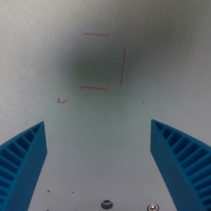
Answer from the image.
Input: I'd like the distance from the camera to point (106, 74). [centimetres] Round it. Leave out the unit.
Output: 31
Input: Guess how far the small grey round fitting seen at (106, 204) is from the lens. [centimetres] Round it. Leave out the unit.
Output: 34
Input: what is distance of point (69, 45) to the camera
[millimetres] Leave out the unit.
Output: 296
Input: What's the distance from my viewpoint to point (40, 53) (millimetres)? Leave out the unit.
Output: 298
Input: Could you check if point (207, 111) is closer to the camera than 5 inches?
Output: Nope.
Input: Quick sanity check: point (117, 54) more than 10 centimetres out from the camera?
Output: Yep.
